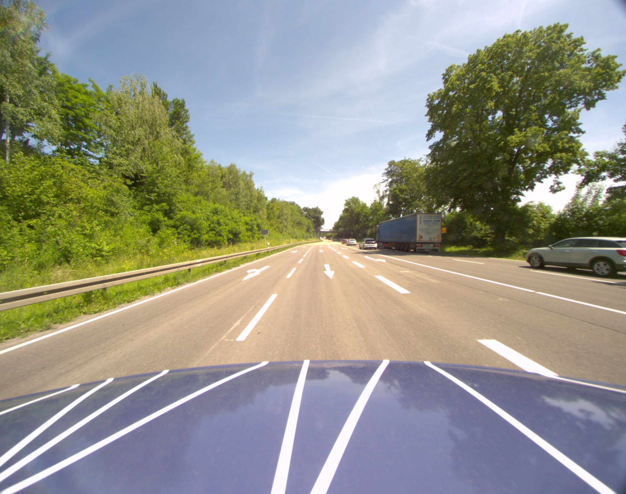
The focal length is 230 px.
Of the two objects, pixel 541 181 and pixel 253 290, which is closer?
pixel 253 290

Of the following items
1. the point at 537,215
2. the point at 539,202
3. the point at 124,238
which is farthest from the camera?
the point at 539,202

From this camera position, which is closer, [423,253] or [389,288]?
[389,288]

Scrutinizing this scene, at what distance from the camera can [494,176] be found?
19499 mm

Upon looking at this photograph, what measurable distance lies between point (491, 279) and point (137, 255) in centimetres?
1732

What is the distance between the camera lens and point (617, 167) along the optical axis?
52.6 ft

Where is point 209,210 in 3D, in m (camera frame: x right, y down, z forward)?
(-10.63, -3.77, 23.69)

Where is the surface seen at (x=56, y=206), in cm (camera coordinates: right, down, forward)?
(-1329, -207, 1175)

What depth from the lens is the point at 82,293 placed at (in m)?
5.28

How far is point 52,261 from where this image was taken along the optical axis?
30.2ft

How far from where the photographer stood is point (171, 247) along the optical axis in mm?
16422

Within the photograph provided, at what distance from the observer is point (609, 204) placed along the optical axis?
18237 millimetres

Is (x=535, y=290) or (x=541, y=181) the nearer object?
(x=535, y=290)

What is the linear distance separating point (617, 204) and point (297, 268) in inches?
837

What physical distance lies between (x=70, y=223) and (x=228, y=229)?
12384mm

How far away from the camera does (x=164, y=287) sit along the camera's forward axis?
27.3ft

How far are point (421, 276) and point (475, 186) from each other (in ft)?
47.6

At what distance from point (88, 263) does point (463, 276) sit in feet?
53.6

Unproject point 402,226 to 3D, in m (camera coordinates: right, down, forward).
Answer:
(10.44, -2.45, 27.96)

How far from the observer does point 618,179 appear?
53.5 feet

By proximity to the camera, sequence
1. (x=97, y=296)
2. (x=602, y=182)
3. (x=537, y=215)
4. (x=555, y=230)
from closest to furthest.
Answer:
1. (x=97, y=296)
2. (x=602, y=182)
3. (x=537, y=215)
4. (x=555, y=230)

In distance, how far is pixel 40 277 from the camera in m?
7.67

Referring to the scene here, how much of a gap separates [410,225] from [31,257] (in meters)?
27.2
